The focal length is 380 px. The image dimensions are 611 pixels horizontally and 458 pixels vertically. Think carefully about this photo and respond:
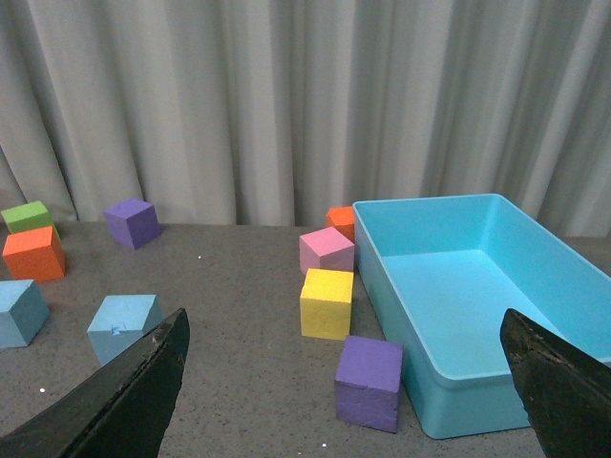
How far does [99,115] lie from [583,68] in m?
0.759

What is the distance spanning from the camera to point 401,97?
636 mm

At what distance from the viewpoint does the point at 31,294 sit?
472mm

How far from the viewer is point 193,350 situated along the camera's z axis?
453 mm

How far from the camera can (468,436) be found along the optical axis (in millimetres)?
355

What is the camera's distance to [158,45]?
563 mm

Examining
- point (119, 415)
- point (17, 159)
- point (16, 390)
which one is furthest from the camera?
point (17, 159)

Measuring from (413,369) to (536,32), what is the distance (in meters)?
0.539

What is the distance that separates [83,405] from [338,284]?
1.315 feet

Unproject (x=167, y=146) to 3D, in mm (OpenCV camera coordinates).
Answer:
(-238, -150, 652)

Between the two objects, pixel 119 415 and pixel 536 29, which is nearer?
pixel 119 415

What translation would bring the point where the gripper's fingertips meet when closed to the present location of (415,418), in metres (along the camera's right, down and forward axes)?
(0.101, 0.160, 0.272)

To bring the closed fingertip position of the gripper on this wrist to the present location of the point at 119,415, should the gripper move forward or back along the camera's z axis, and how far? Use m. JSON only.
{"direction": "back", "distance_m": 0.032}

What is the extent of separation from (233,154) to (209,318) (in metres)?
0.316

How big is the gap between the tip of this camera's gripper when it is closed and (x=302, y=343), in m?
0.378

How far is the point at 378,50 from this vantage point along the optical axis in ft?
2.001

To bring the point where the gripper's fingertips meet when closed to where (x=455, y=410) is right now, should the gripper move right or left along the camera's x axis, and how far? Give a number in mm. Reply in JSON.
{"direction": "right", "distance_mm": 121}

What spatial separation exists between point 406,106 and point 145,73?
1.396 ft

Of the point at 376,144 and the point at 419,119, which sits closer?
the point at 419,119

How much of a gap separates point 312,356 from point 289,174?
1.143 ft

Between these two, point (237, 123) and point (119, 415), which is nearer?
point (119, 415)

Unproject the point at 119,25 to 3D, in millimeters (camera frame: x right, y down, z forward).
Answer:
(-284, -318, 574)

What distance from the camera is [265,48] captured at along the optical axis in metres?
0.567

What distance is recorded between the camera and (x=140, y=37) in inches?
22.60

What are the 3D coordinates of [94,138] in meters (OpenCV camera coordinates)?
(-0.355, -0.159, 0.632)

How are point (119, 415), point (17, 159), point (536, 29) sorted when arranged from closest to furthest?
point (119, 415)
point (536, 29)
point (17, 159)

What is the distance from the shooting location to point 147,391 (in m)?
0.078
